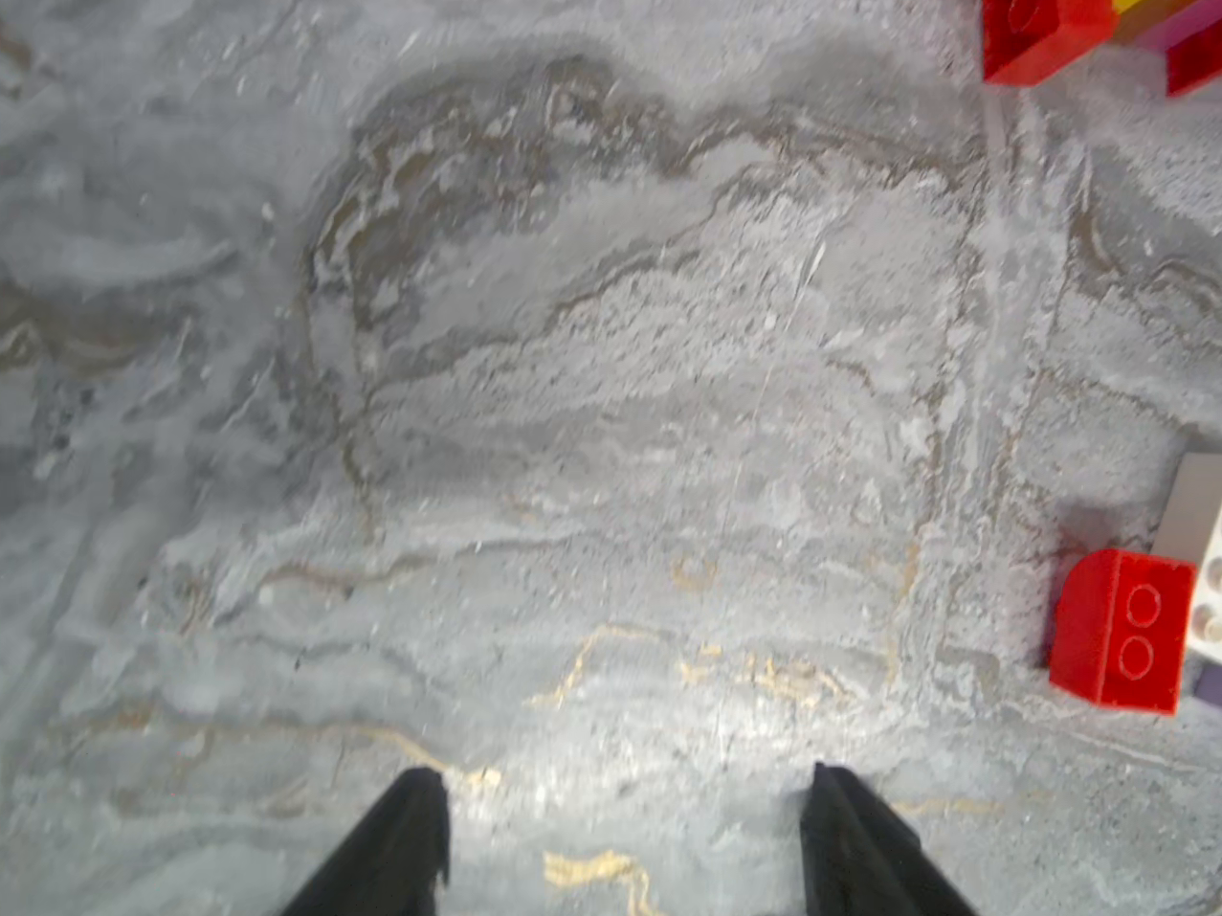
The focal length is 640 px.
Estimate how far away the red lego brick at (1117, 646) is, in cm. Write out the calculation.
Actual span: about 4.8 cm
Edges: (1109, 706), (1131, 552)
Span in the image = sqrt((1131 - 1109)^2 + (706 - 552)^2) = 156 px
Distance = focal length * actual span / span in the image = 640 * 4.8 / 156 = 19.7 cm
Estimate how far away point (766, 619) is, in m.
0.208
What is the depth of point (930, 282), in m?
0.217
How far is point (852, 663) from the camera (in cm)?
21.4
